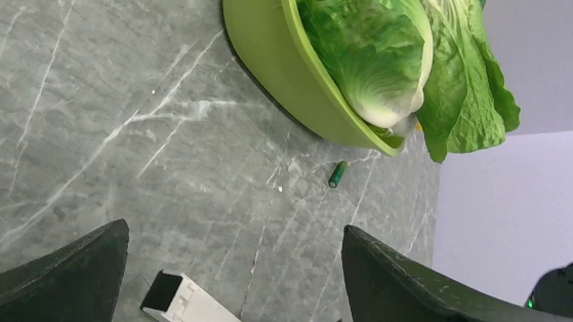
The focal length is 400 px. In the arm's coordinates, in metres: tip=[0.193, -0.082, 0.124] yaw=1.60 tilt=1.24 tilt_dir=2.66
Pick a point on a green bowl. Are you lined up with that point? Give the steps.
Green bowl: at (269, 39)
Spot straight below the gripper: (66, 227)
Offset right in the picture ≈ 0.116 m
Offset up in the picture ≈ 0.137 m
Picture right, in the arm's axes = (cos(yaw), sin(yaw)) = (cos(1.60), sin(1.60)) = (-0.029, 1.000)
Picture up, in the arm's axes = (-sin(yaw), cos(yaw)) = (-1.000, -0.029)
Move = offset right · picture right + offset up · picture up = 0.116 · (-0.029, 1.000) + 0.137 · (-1.000, -0.029) = (-0.140, 0.112) m
Goal = tip + move = (0.193, -0.082) + (-0.140, 0.112) = (0.053, 0.030) m
Distance to move = √((-0.140)² + 0.112²) = 0.179 m
Lined up (within 0.02 m)? 0.179 ≥ 0.02, so no
